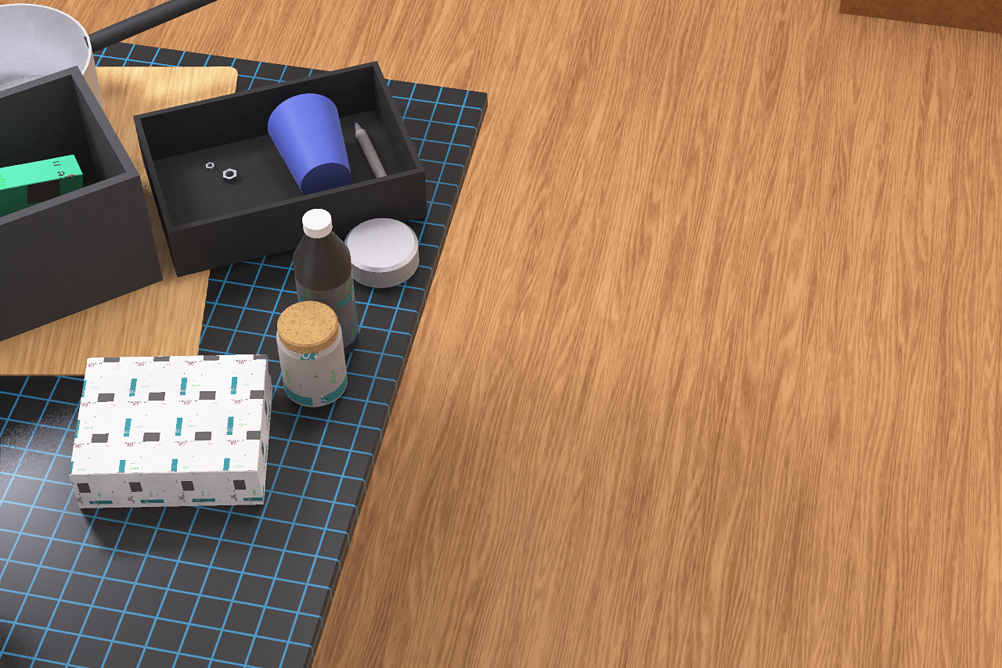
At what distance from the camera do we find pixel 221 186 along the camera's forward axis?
86.95 inches

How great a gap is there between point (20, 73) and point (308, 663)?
93.7 cm

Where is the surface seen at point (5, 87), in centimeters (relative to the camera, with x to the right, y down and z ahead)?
(-62.3, -31.1, 232.3)

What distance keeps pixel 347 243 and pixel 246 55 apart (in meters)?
1.46

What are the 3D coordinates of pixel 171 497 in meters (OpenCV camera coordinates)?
(-0.340, 0.168, 1.904)

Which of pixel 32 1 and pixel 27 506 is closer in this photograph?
pixel 27 506

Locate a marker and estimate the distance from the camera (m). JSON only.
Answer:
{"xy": [369, 152], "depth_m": 2.225}

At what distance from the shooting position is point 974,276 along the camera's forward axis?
310.3 centimetres

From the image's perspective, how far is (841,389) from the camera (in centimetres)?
295.0

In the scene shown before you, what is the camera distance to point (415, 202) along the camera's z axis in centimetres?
215.4

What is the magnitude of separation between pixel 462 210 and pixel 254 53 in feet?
1.88

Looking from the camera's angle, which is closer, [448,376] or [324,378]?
[324,378]

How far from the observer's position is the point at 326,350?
1.94 m

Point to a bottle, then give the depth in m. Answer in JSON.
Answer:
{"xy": [326, 273], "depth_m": 1.937}

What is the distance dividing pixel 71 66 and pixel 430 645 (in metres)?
0.96

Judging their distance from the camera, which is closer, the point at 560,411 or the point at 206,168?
the point at 206,168

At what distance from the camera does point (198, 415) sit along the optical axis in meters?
1.92

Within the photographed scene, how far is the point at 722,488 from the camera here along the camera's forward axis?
2.83m

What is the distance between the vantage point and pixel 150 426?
6.261 feet
